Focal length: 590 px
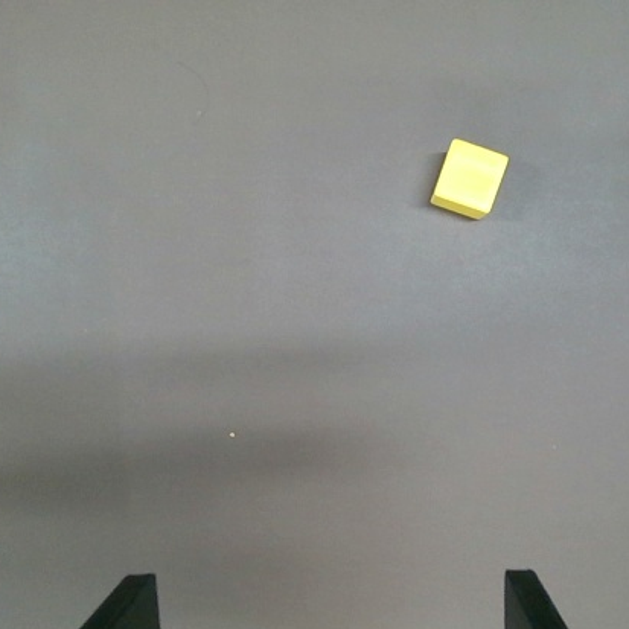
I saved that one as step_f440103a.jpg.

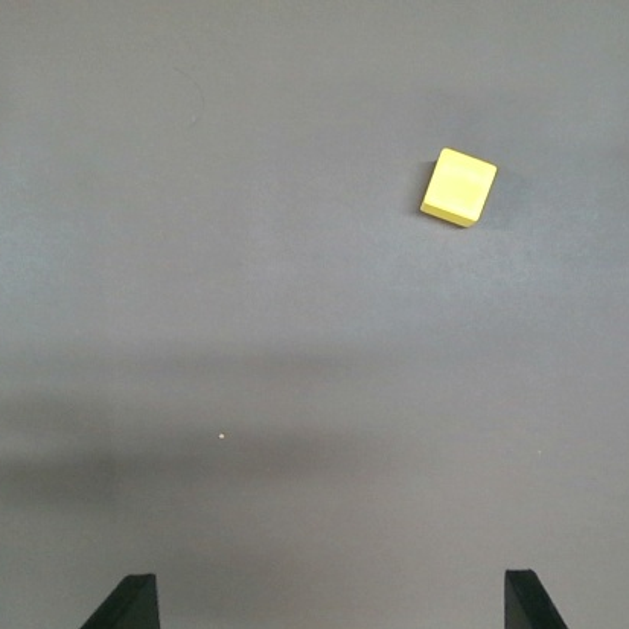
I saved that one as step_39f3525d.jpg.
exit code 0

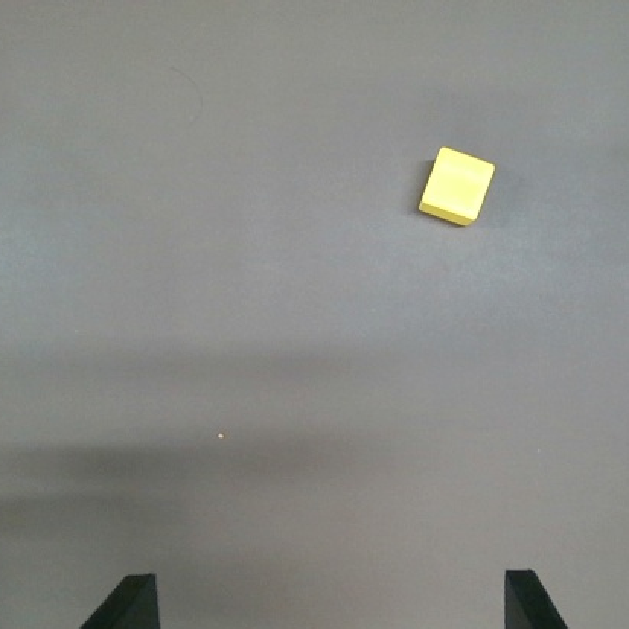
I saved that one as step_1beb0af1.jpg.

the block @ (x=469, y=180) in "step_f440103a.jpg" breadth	5.3 centimeters
